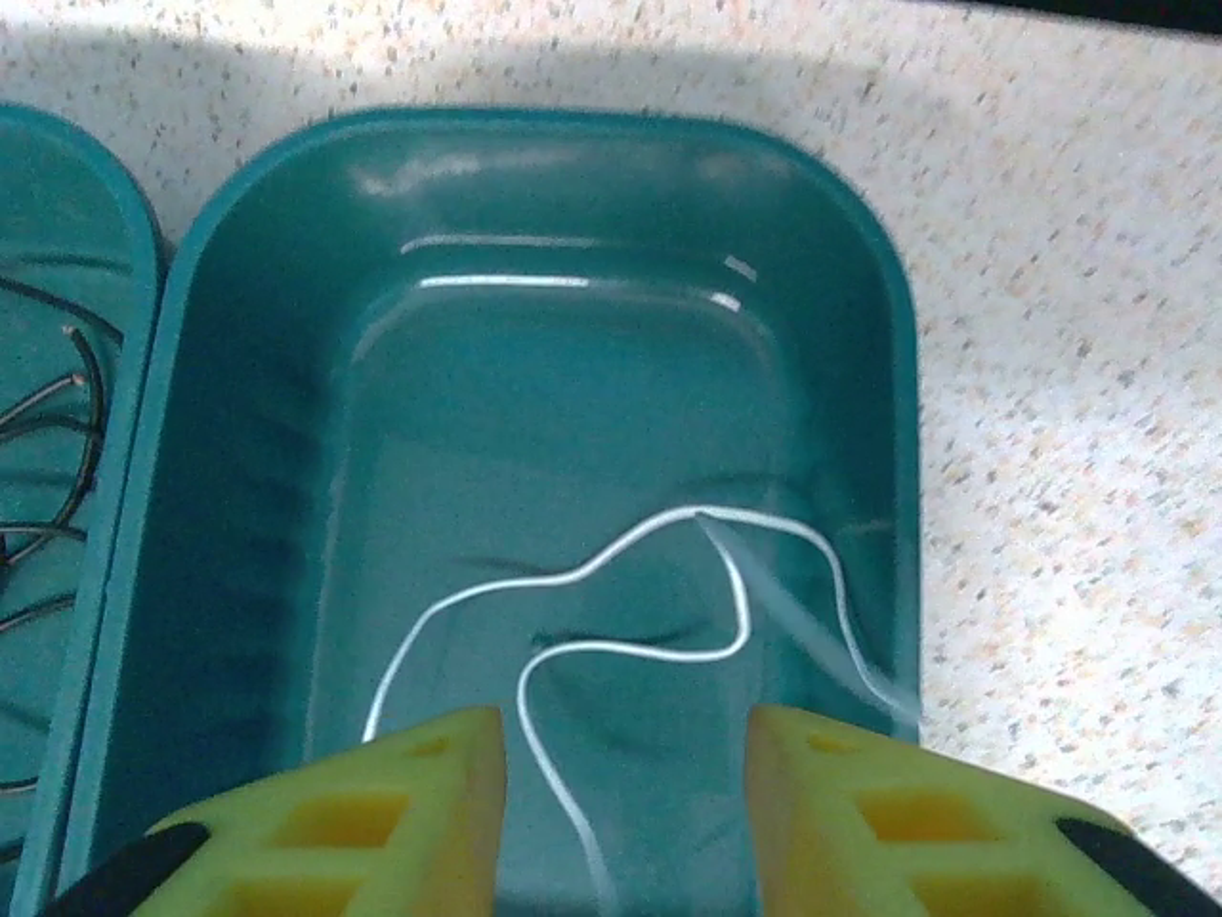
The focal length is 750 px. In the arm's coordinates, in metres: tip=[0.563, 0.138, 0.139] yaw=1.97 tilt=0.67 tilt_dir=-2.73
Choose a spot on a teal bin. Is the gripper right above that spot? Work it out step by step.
Teal bin: pixel (573, 249)
Where the gripper would land: (629, 681)
Offset right in the picture ~ -0.014 m
Offset up in the picture ~ 0.120 m
Picture right, in the arm's axes = (cos(yaw), sin(yaw)) = (cos(1.97), sin(1.97)) = (-0.389, 0.921)
Picture up, in the arm's axes = (-sin(yaw), cos(yaw)) = (-0.921, -0.389)
Move = offset right * picture right + offset up * picture up = -0.014 * (-0.389, 0.921) + 0.120 * (-0.921, -0.389) = (-0.105, -0.060) m
Target = tip + move = (0.563, 0.138) + (-0.105, -0.060) = (0.458, 0.078) m
Length of the move = sqrt((-0.105)**2 + (-0.060)**2) = 0.121 m
Lined up (within 0.02 m)? 0.121 >= 0.02, so no
